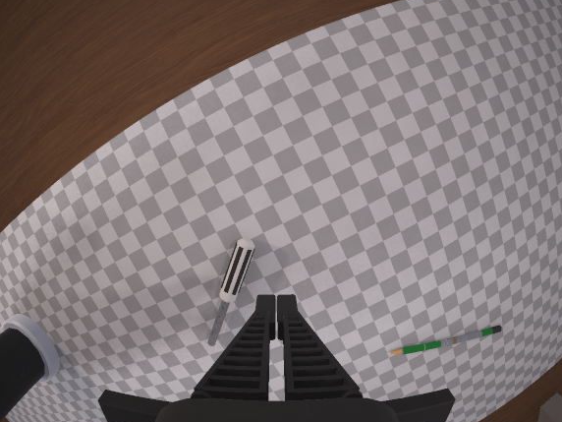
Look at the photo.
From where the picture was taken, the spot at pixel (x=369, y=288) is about 9 in away.
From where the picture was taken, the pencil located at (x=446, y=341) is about 10 in away.
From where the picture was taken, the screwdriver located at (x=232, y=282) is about 9 in away.
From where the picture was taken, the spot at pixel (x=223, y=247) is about 9 in away.
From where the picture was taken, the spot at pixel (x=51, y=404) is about 11 in away.
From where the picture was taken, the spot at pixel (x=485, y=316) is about 10 in away.
